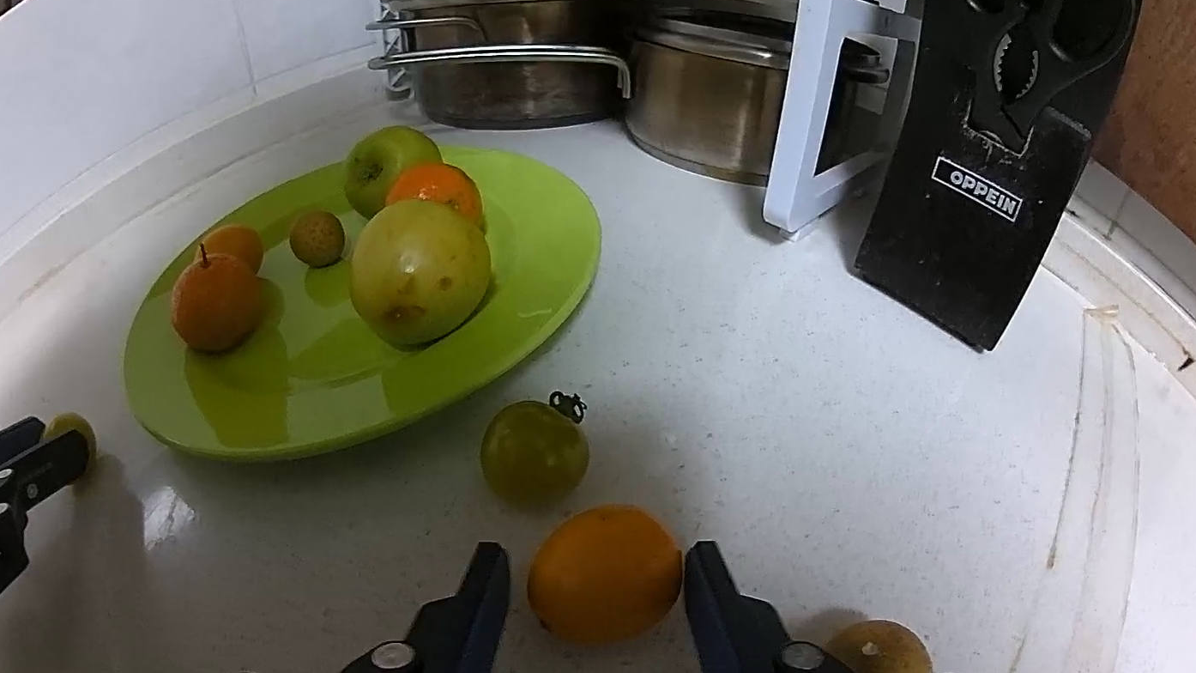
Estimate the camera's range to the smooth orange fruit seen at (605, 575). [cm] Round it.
10 cm

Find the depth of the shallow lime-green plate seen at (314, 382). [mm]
167 mm

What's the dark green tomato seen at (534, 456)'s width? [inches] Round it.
1 in

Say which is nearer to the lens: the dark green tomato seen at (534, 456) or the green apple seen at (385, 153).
the dark green tomato

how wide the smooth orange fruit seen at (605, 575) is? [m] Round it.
0.03 m

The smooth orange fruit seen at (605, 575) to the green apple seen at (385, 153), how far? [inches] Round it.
8 in

